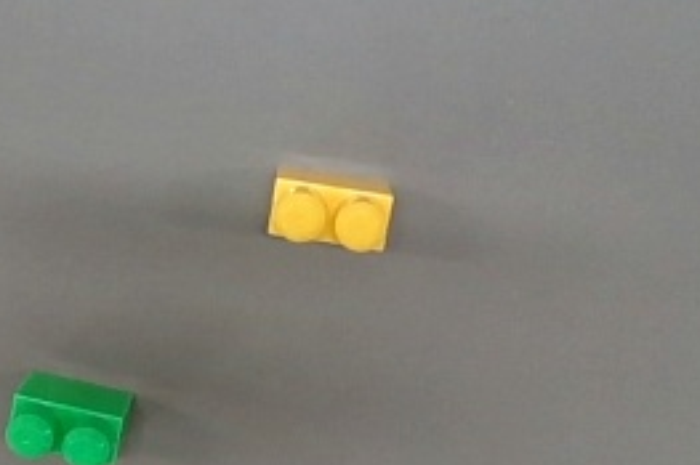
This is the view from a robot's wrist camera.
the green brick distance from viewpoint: 58.5 cm.
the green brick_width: 4.6 cm.
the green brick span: 6.5 cm.
